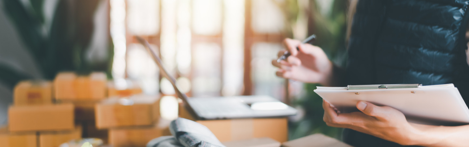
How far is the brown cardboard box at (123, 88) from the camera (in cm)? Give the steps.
Endpoints: (107, 89), (141, 87)
True size ~ 17.7 cm
Size in the image = sqrt((141 - 107)**2 + (89 - 87)**2) = 34 px
Focal length ~ 280 px
Depth = focal length * true size / size in the image = 280 * 17.7 / 34 = 145.8 cm
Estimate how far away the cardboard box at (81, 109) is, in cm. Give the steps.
Endpoints: (57, 100), (100, 100)
True size ~ 21.2 cm
Size in the image = 100 - 57 = 43 px
Depth = focal length * true size / size in the image = 280 * 21.2 / 43 = 138.0 cm
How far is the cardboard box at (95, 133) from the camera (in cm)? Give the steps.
Endpoints: (80, 123), (108, 131)
True size ~ 15.0 cm
Size in the image = sqrt((108 - 80)**2 + (131 - 123)**2) = 29 px
Depth = focal length * true size / size in the image = 280 * 15.0 / 29 = 144.8 cm
